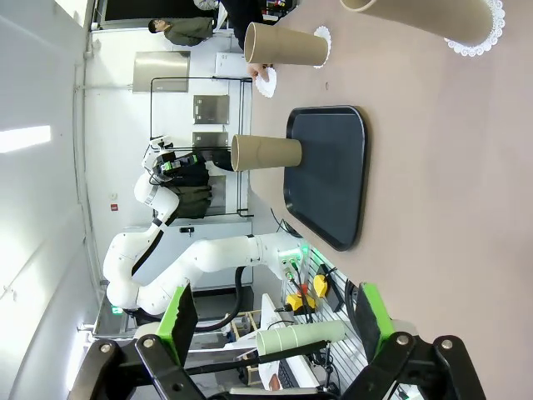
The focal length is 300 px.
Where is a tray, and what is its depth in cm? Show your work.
Location: (329, 175)
Edge pixels: (323, 239), (329, 106)
Span in the image = √((329 − 323)² + (239 − 106)²) = 133 px
Actual span ≈ 26.5 cm
Distance from the camera = focal length × actual span ÷ span in the image = 300 × 26.5 ÷ 133 = 59.8 cm
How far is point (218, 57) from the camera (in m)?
3.758
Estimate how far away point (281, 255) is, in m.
1.048
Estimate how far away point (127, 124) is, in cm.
385.6
